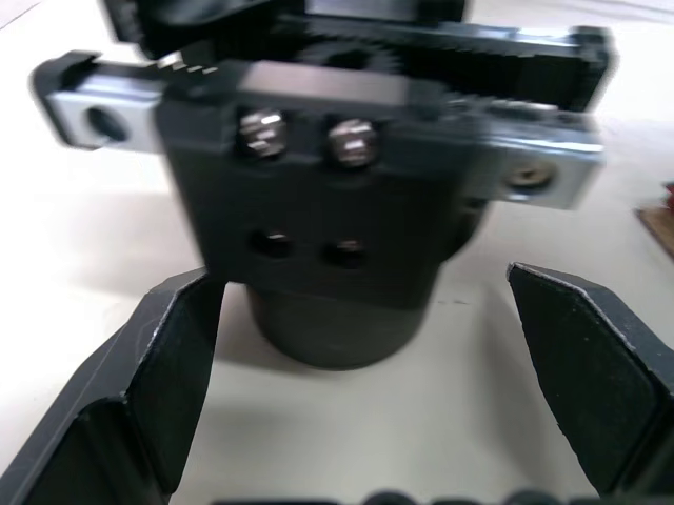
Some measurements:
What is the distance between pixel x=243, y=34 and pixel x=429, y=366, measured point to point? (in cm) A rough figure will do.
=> 8
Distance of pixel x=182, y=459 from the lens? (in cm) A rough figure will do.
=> 7
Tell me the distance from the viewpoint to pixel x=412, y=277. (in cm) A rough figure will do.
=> 6
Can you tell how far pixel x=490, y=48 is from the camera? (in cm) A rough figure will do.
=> 7
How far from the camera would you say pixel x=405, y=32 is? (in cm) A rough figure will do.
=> 7
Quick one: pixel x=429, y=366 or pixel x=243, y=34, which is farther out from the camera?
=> pixel x=429, y=366
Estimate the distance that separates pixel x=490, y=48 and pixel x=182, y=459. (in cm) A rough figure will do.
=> 9
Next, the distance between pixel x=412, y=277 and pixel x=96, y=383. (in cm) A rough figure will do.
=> 5
